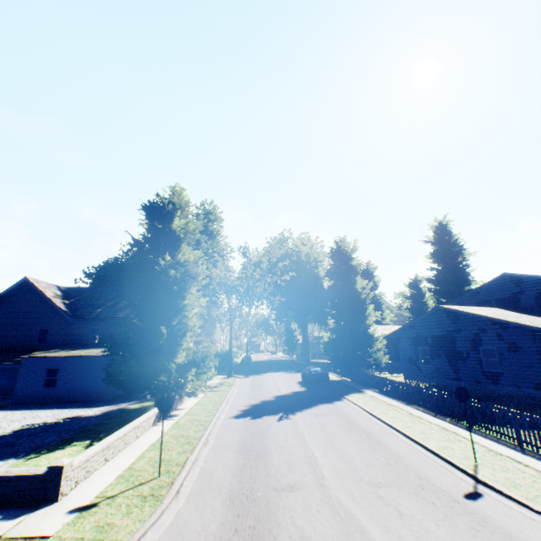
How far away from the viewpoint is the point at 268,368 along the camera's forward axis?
46.5 meters

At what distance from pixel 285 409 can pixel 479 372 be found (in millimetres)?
13914

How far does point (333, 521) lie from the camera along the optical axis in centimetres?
625

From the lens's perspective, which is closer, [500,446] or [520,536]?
[520,536]

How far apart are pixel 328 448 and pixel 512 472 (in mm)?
5689

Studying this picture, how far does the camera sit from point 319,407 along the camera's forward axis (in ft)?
57.5

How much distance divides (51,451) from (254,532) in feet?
32.8

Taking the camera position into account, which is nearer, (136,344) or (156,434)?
(156,434)

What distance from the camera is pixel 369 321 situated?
2928 cm

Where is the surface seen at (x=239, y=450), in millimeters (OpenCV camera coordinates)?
(-1208, 7068, 10594)

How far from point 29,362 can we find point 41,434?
1213 centimetres

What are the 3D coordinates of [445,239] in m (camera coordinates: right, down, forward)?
(31.32, -5.54, 48.53)

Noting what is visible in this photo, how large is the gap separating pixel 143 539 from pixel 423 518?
632cm

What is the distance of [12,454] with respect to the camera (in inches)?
423

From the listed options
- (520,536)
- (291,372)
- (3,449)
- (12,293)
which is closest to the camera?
(520,536)

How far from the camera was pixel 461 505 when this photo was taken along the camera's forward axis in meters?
6.77

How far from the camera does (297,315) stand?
224 feet

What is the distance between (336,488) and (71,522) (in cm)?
666

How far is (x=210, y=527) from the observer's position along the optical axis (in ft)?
20.2

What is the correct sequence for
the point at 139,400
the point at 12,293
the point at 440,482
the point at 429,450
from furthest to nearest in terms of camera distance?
the point at 12,293
the point at 139,400
the point at 429,450
the point at 440,482

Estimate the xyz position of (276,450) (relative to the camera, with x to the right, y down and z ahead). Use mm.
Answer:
(248, 7019, 10570)

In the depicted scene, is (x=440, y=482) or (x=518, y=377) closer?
(x=440, y=482)

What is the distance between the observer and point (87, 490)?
25.3 feet
